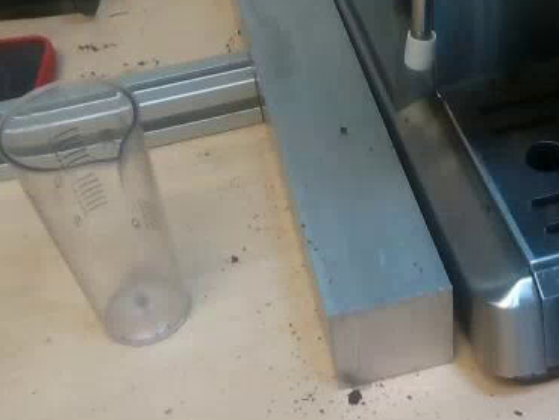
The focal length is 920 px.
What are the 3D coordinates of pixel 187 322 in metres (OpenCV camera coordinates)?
(-0.043, 0.052, 0.426)

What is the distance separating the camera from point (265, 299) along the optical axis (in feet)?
1.407

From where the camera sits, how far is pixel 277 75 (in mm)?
463

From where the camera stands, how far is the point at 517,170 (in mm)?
383

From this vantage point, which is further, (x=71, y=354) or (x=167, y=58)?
(x=167, y=58)

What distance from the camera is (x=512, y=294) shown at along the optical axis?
1.128ft

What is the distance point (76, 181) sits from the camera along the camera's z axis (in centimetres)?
35.1

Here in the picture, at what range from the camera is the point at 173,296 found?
41.4 centimetres

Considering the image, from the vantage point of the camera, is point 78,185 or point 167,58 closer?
point 78,185

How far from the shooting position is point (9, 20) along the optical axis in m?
0.617

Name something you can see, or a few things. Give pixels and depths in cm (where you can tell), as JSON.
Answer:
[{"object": "aluminium bar", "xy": [338, 158], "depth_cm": 41.4}, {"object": "measuring glass", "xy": [96, 211]}]

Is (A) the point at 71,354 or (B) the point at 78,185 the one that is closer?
(B) the point at 78,185

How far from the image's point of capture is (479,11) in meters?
0.405

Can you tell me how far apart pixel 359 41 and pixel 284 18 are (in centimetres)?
4.9

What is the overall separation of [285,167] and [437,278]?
0.310ft

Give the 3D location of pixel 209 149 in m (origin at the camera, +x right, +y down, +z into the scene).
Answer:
(-0.038, -0.033, 0.512)

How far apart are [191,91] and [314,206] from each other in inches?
5.46

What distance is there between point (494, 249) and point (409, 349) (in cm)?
5.5
